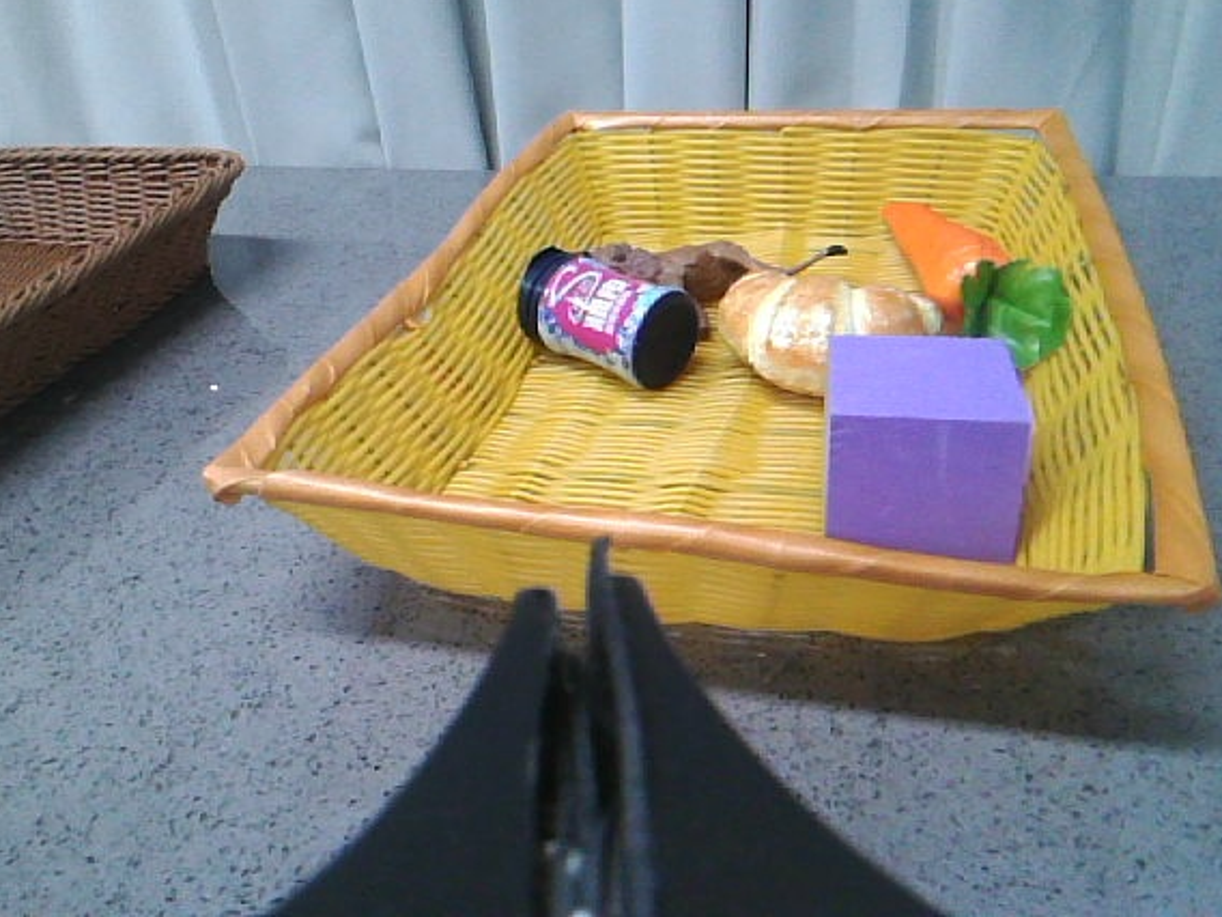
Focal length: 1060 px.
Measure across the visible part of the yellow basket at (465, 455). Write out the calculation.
Actual size ≈ 29.8 cm
Edges: (296, 382), (1166, 373)
Apparent size = √((1166 − 296)² + (382 − 373)²) = 870 px
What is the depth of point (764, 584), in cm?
30.7
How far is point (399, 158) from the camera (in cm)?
82.4
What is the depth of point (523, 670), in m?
0.09
